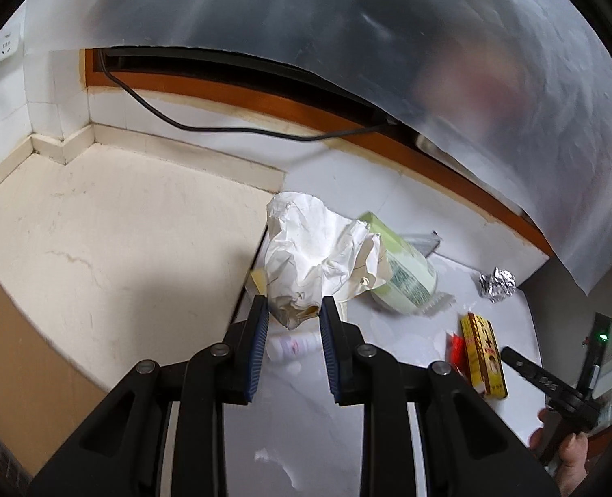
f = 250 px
- the white table at 302,439 z distance from camera: 16.9 cm
- the cream tiled floor at 111,240 distance from lens: 21.5 cm
- camera range to point 330,178: 32.4 cm
- depth reading for the yellow-and-brown box at 483,354: 23.8 cm
